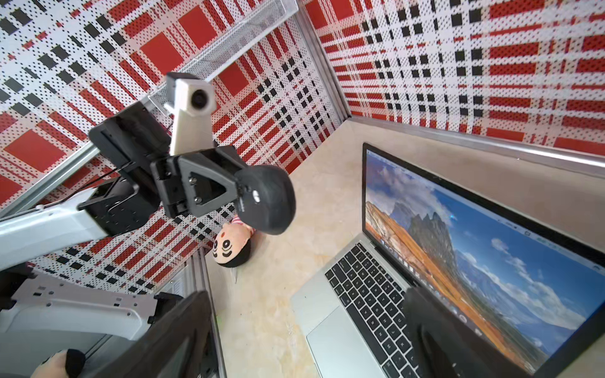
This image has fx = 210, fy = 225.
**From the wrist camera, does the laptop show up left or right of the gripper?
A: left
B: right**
B

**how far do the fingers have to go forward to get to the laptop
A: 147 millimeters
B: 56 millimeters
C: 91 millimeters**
C

